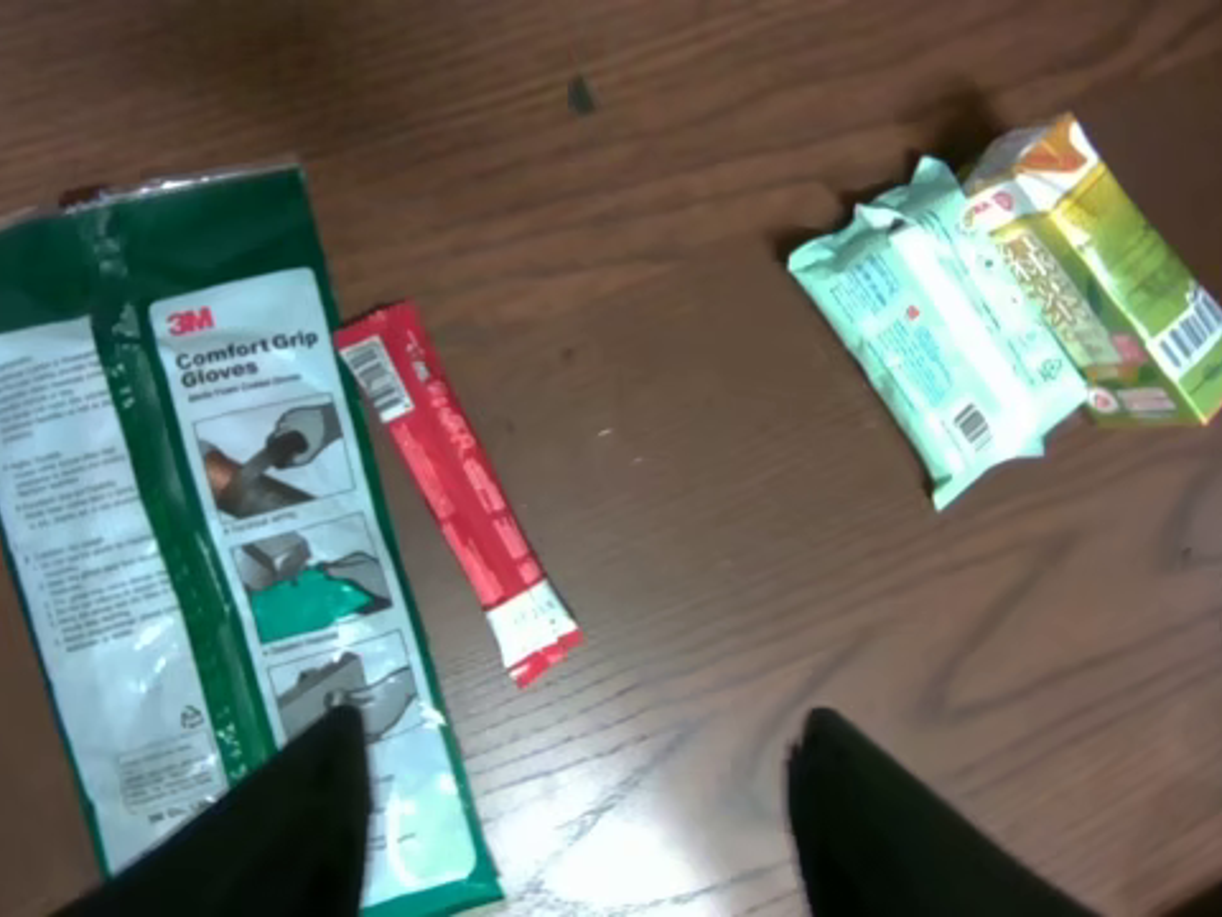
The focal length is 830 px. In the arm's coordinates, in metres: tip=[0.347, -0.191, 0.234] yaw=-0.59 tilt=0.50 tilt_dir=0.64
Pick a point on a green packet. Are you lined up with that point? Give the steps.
Green packet: pixel (136, 309)
Spot straight below the gripper: (461, 554)
Error right in the image ≈ -0.121 m
Error up in the image ≈ 0.090 m
Image right, in the arm's axes = (cos(yaw), sin(yaw)) = (cos(-0.59), sin(-0.59)) = (0.831, -0.556)
Image up, in the arm's axes = (-sin(yaw), cos(yaw)) = (0.556, 0.831)
Move = error right * image right + error up * image up = -0.121 * (0.831, -0.556) + 0.090 * (0.556, 0.831) = (-0.051, 0.142) m
Goal = tip + move = (0.347, -0.191) + (-0.051, 0.142) = (0.296, -0.049) m
Length of the move = sqrt((-0.051)^2 + 0.142^2) = 0.151 m
Lined up (within 0.02 m)? 0.151 >= 0.02, so no
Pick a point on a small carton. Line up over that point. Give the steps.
Small carton: pixel (1154, 342)
Spot straight below the gripper: (461, 554)
Error right in the image ≈ 0.265 m
Error up in the image ≈ 0.086 m
Image right, in the arm's axes = (cos(yaw), sin(yaw)) = (cos(-0.59), sin(-0.59)) = (0.831, -0.556)
Image up, in the arm's axes = (-sin(yaw), cos(yaw)) = (0.556, 0.831)
Move = error right * image right + error up * image up = 0.265 * (0.831, -0.556) + 0.086 * (0.556, 0.831) = (0.268, -0.076) m
Goal = tip + move = (0.347, -0.191) + (0.268, -0.076) = (0.615, -0.267) m
Length of the move = sqrt(0.268^2 + (-0.076)^2) = 0.279 m
Lined up before the move (within 0.02 m)? 0.279 >= 0.02, so no
